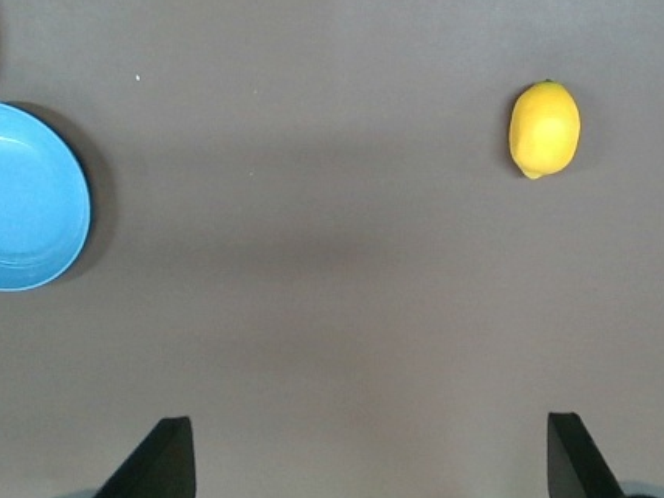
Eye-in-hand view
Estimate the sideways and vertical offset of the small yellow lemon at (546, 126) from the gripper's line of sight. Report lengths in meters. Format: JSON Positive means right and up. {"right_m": 0.135, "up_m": 0.088}
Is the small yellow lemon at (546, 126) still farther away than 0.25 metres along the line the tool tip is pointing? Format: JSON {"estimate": true}
